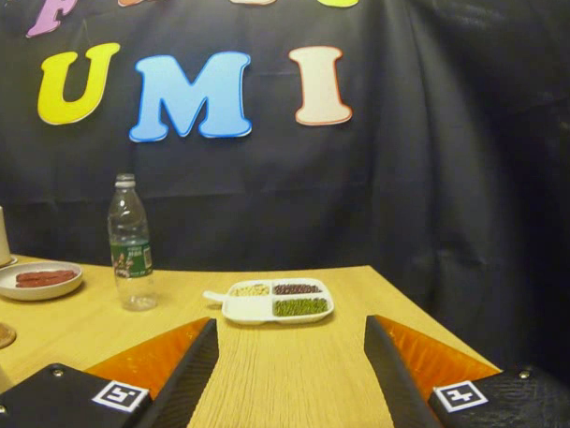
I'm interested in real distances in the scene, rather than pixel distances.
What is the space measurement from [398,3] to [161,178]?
0.90 meters

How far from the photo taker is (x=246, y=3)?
73.2cm

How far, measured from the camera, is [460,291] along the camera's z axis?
25.14 inches

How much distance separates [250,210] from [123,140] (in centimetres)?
43.1

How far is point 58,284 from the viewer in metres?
0.42

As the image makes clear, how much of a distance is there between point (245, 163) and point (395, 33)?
0.59 meters

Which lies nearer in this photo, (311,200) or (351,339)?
(351,339)

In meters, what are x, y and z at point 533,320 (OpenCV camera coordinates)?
(0.557, 0.289, 0.484)

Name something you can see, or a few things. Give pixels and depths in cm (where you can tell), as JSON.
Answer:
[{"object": "clear plastic bottle", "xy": [131, 243]}, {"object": "wooden table", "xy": [290, 423], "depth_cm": 18.5}]

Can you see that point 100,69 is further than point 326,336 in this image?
Yes

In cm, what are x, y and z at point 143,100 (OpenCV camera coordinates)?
(-40.6, -36.2, 75.3)

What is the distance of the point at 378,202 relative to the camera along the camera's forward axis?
757 millimetres

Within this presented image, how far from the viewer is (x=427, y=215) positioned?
0.70 metres

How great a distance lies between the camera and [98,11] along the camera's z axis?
71.8 cm

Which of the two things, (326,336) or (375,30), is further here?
(375,30)

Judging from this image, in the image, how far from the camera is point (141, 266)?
423 millimetres

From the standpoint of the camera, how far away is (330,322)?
0.38m

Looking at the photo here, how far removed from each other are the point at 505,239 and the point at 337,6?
0.87 m
